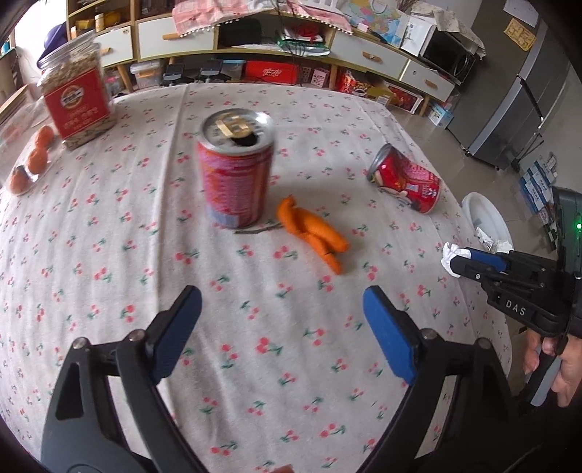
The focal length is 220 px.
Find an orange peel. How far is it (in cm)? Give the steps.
Position in the image: (313, 233)
Edge pixels: (306, 242), (325, 221)
Apparent size = √((325 - 306)² + (242 - 221)²) = 28 px
True size ≈ 2.4 cm
Distance from the camera = focal length × true size / apparent size = 220 × 2.4 / 28 = 18.9 cm
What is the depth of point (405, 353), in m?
0.061
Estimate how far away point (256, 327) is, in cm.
14.6
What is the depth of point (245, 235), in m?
0.182
